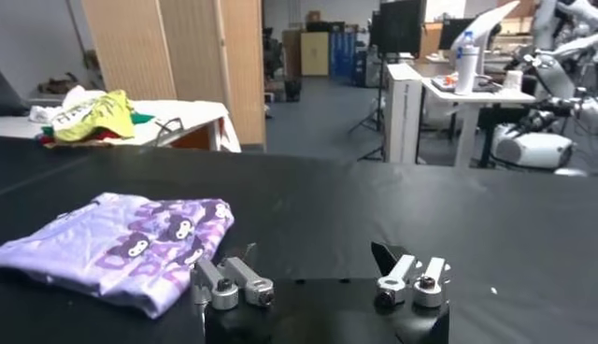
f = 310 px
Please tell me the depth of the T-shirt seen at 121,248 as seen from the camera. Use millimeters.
Around 404 mm.
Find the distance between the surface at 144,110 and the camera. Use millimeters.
Around 1276 mm.
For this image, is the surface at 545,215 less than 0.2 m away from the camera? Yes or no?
No.
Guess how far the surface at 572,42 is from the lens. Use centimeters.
Around 203.0 cm.
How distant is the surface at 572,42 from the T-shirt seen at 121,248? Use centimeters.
Around 279.6 cm.
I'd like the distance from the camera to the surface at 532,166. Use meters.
Around 2.428 m.
